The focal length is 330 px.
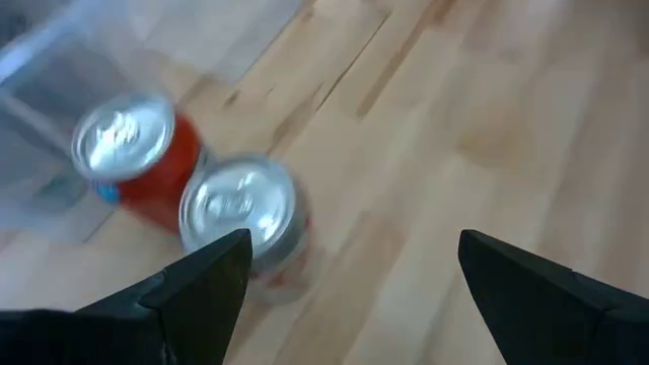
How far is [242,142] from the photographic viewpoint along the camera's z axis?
1.027 feet

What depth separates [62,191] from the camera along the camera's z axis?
279 mm

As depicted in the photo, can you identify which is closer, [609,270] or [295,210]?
[295,210]

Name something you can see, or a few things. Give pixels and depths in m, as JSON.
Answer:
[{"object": "silver can", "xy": [243, 207], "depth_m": 0.153}, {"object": "red can", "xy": [133, 152], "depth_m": 0.166}]

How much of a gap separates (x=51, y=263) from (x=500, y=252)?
1.088 ft

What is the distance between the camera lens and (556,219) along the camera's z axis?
0.904 ft

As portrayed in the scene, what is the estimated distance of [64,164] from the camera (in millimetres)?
259

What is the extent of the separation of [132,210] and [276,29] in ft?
0.911

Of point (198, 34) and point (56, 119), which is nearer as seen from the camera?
point (56, 119)

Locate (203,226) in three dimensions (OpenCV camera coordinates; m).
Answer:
(-0.057, 0.019, 0.151)

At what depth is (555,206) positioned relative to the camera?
0.919 ft

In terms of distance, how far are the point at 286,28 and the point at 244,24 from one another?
0.164ft

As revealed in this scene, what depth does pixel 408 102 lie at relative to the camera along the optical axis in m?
0.329

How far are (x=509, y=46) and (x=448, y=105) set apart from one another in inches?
4.46

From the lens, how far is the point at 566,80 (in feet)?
1.105

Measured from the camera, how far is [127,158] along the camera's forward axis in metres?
0.165

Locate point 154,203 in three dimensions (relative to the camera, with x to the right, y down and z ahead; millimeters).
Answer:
(-95, 10, 181)
